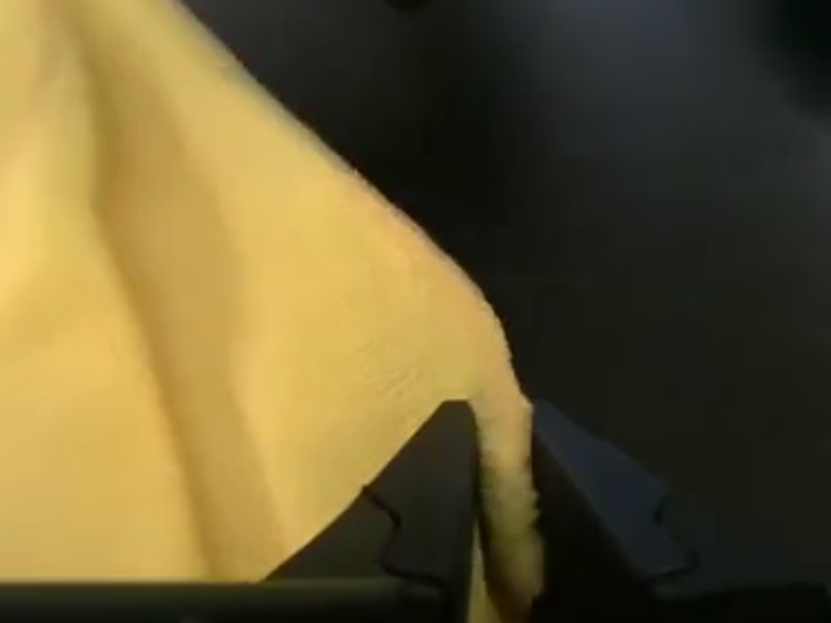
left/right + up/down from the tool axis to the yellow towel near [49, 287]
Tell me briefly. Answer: 8.6cm to the left and 1.2cm up.
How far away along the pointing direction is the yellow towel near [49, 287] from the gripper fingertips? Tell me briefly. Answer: Around 3.8cm to go.
